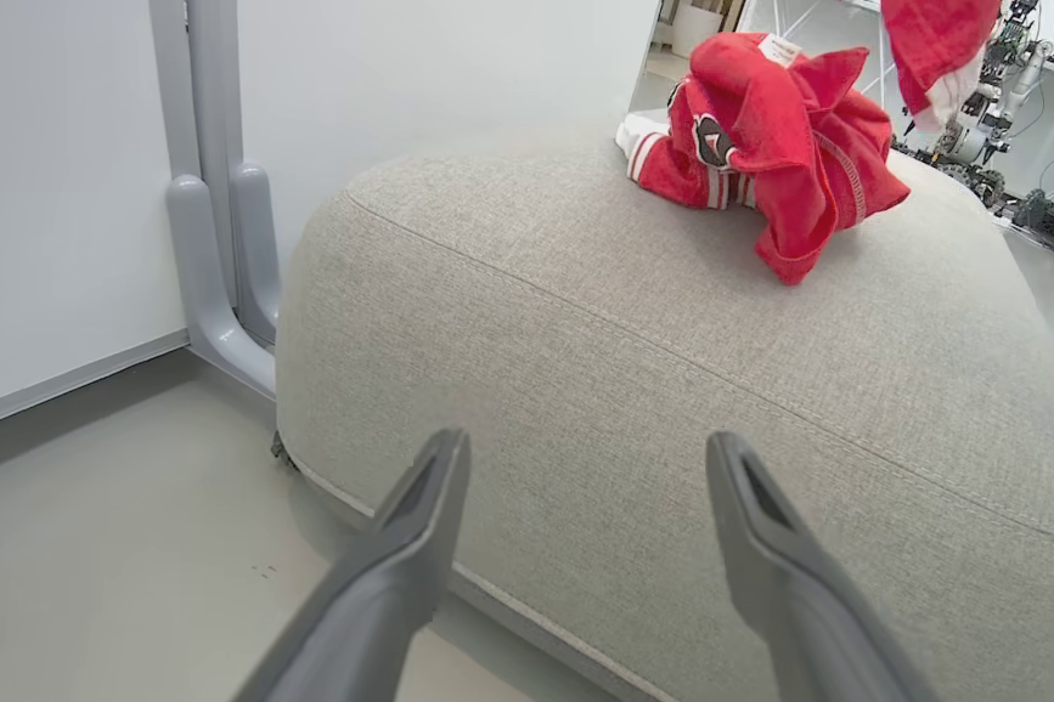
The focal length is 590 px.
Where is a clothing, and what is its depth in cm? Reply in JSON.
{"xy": [777, 143], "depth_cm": 29.3}
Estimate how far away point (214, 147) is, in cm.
55.3
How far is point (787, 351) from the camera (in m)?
0.314
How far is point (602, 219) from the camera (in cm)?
37.1
